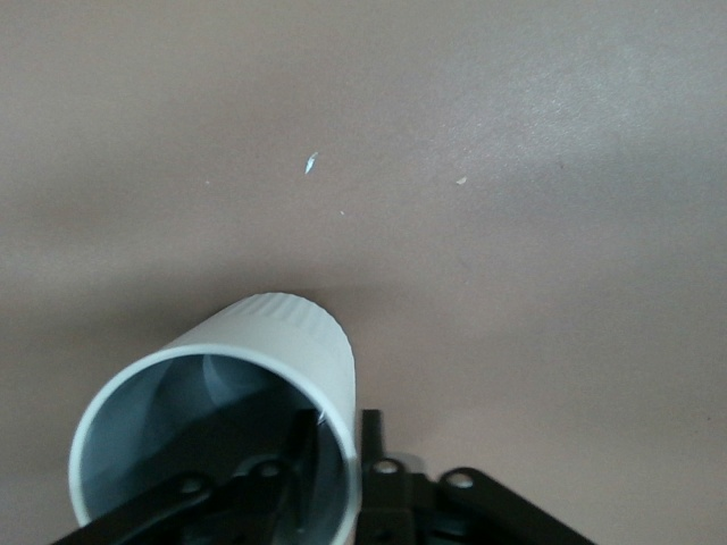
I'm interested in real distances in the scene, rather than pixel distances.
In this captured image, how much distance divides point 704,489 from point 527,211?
17.7 cm

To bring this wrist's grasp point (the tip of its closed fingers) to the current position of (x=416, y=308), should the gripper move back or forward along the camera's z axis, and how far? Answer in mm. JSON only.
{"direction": "forward", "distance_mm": 55}

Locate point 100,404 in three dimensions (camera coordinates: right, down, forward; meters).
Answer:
(-0.079, 0.039, 0.130)

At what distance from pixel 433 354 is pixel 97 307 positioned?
0.562 ft

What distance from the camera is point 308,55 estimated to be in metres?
0.203

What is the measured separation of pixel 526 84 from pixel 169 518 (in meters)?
0.214

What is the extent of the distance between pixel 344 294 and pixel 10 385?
17.9 cm

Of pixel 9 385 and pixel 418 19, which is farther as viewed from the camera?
pixel 9 385

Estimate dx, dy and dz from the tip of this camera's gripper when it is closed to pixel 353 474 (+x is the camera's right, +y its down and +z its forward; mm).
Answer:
(7, -2, -36)

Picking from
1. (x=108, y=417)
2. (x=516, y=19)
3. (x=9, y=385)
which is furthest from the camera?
(x=9, y=385)

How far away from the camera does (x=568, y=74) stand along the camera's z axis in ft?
0.663

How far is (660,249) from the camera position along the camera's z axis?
0.698 feet

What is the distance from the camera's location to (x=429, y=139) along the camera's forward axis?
20.7 centimetres

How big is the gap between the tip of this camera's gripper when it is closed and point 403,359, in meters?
0.068

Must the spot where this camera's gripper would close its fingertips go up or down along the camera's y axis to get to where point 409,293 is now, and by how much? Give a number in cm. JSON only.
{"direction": "up", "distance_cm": 5.0}

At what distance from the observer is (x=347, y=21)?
0.200 metres

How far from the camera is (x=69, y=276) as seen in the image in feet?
0.712

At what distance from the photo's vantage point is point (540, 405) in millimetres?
225

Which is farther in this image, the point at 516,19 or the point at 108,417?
the point at 516,19

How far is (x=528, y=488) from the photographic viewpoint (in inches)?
9.07

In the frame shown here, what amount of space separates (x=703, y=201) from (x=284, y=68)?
209 mm

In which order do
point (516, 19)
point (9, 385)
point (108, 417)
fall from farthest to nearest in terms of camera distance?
point (9, 385), point (516, 19), point (108, 417)

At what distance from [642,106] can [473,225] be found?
9.6 centimetres

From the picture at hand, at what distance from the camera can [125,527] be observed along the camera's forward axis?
0.094m

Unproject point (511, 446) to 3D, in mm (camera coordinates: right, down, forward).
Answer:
(76, 90, 229)

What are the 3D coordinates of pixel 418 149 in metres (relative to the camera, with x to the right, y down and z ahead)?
(0.025, -0.059, 0.208)
